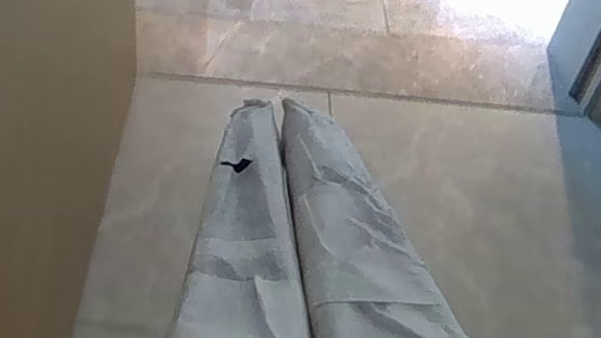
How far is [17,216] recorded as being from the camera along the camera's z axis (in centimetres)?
70.4

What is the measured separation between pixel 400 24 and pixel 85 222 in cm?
99.5

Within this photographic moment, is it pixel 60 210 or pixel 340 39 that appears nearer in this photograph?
pixel 60 210

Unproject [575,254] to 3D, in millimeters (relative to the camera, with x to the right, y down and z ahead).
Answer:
(467, 148, 1277)

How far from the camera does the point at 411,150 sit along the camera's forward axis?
1.412 m

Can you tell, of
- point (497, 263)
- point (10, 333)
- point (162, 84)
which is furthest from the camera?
point (162, 84)

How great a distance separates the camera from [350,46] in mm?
1655

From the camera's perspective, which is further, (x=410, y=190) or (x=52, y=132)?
(x=410, y=190)

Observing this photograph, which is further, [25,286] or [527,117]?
[527,117]

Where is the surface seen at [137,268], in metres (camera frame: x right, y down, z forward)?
(-0.261, 0.160, 1.110)

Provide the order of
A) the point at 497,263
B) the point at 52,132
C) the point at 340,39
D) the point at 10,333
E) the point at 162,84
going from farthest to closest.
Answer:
the point at 340,39
the point at 162,84
the point at 497,263
the point at 52,132
the point at 10,333

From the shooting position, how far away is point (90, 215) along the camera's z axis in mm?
1088

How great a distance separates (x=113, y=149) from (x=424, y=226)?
1.857 feet

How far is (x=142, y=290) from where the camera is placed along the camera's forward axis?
3.558 feet

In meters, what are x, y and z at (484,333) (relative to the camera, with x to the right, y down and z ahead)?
(0.277, 0.251, 1.124)

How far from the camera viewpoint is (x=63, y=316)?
3.103 feet

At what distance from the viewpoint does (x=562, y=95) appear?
1617mm

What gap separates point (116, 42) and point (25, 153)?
525 mm

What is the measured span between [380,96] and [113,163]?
0.591 meters

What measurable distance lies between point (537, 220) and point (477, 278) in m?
0.203

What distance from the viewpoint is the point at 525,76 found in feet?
5.440

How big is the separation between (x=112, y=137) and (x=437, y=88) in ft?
2.389

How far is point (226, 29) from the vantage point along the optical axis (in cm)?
163.7
